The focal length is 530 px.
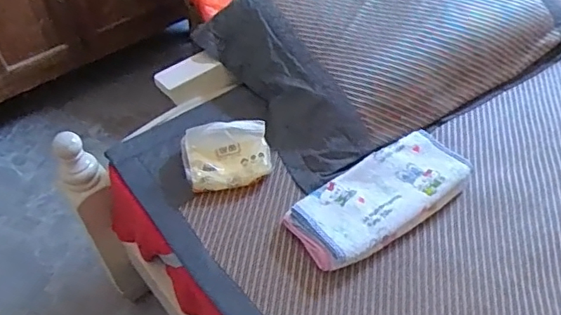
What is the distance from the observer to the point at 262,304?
667 millimetres

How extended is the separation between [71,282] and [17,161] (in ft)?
1.532

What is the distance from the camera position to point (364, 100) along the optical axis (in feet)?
2.717

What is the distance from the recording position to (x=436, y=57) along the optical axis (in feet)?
2.849

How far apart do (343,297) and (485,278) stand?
0.642ft

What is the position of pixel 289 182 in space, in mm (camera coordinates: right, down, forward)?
(14, 38, 801)

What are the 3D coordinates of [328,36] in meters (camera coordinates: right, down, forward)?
(0.079, -0.197, 0.875)

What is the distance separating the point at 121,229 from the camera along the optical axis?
0.879 meters

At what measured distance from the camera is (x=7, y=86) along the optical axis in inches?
58.19

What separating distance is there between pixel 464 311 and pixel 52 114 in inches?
52.19

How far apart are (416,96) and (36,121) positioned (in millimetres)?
1165

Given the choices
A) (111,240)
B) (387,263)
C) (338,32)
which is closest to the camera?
(387,263)

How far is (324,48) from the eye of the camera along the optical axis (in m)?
0.867

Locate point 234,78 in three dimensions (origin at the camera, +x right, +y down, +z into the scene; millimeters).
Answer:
(-81, -138, 933)

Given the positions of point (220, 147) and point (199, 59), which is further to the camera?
point (199, 59)

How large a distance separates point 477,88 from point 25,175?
4.019 ft

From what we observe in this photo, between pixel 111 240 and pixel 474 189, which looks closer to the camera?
pixel 474 189

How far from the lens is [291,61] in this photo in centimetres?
85.5

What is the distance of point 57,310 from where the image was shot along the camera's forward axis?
1184 mm

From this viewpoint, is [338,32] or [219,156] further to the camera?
[338,32]

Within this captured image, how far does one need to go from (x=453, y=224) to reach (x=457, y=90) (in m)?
0.245

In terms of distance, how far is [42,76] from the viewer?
1523 mm

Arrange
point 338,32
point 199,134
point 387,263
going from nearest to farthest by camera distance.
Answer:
point 387,263
point 199,134
point 338,32
